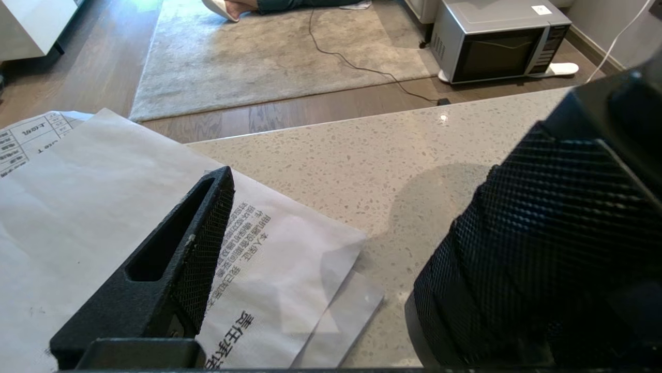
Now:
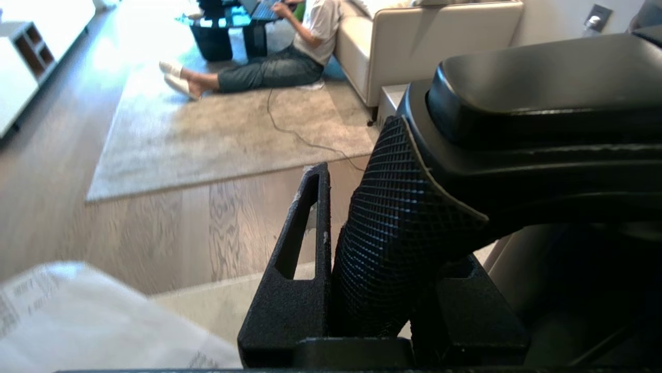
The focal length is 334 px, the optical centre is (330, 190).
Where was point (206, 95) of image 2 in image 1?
[244, 16]
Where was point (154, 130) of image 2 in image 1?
[192, 53]
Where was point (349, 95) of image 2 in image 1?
[400, 15]
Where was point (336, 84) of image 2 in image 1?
[385, 3]
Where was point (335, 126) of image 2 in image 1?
[384, 47]
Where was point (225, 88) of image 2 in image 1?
[263, 8]
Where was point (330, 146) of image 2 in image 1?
[377, 69]
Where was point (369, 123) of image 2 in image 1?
[422, 45]
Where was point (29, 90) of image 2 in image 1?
[70, 11]
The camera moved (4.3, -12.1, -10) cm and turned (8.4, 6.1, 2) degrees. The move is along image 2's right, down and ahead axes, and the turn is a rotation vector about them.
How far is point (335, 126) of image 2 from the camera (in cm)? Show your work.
Match in image 1: (384, 47)
Lens distortion: small
Without the rotation = (384, 47) rotated by (-8.4, -6.1, -2) degrees = (342, 102)
Parallax in y = 102 − 126 = -24 px
Pixels from centre = 102 − 190 = -88 px
Depth = (focal length × move down − pixels from centre × move ahead) ÷ parallax = (334 × (-12.1) − (-88) × (-10)) ÷ (-24) = (-4041.4 − 880) ÷ (-24) = -4921.4 ÷ (-24) = 205.1 cm
